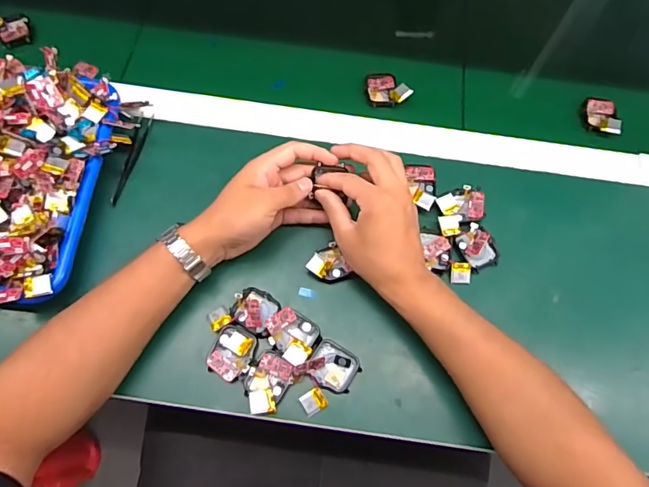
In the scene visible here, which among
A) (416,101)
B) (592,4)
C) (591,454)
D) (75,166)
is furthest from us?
(592,4)

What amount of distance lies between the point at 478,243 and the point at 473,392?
0.500 feet

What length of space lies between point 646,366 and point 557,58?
2.179ft

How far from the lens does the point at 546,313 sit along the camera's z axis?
1.515 feet

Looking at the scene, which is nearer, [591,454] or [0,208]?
[591,454]

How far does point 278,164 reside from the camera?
430 mm

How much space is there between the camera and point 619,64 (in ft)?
2.651

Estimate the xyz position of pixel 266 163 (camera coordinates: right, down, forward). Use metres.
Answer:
(-0.054, -0.073, 0.421)

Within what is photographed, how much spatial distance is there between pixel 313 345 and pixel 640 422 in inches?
12.15

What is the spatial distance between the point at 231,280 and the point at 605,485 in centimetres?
34.6

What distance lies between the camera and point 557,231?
1.581 feet

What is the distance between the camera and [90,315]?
38.0cm

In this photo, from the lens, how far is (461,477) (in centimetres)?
61.1

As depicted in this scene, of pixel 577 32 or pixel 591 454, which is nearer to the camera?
pixel 591 454

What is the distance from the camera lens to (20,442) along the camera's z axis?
34.2 centimetres

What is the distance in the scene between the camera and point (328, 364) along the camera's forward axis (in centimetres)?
43.0

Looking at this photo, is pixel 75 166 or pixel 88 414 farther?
pixel 75 166

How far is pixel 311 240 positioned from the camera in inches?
18.47

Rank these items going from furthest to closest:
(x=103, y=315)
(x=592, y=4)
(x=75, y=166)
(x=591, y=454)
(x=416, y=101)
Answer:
(x=592, y=4)
(x=416, y=101)
(x=75, y=166)
(x=103, y=315)
(x=591, y=454)

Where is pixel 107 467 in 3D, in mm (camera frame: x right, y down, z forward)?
(-474, 491, 1003)

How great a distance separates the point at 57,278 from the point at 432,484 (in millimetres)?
506

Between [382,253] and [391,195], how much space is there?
2.02 inches

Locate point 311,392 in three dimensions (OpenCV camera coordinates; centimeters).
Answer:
(-1.2, 13.4, 41.2)
